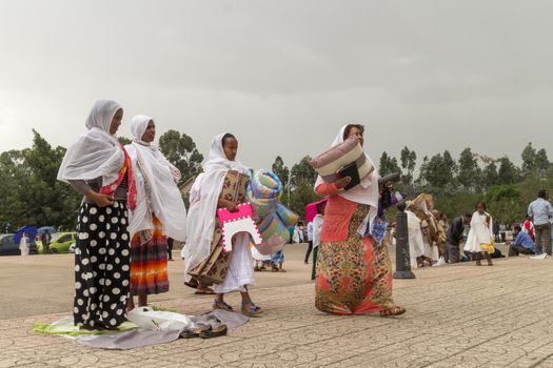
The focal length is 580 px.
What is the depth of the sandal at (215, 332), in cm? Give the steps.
Edge pixels: (199, 333), (227, 329)
Actual size ≈ 23.0 cm
Apparent size = √((227 − 199)² + (333 − 329)²) = 28 px
Depth = focal length × actual size ÷ apparent size = 580 × 23.0 ÷ 28 = 476.4 cm
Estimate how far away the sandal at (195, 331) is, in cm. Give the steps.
Edge pixels: (181, 331), (210, 330)
Actual size ≈ 22.6 cm
Apparent size = √((210 − 181)² + (331 − 330)²) = 29 px
Depth = focal length × actual size ÷ apparent size = 580 × 22.6 ÷ 29 = 452.0 cm
